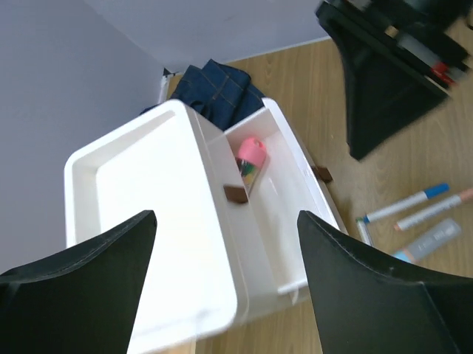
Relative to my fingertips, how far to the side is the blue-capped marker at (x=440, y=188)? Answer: right: 295 millimetres
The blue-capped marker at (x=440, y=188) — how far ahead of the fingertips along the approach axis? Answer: 172 millimetres
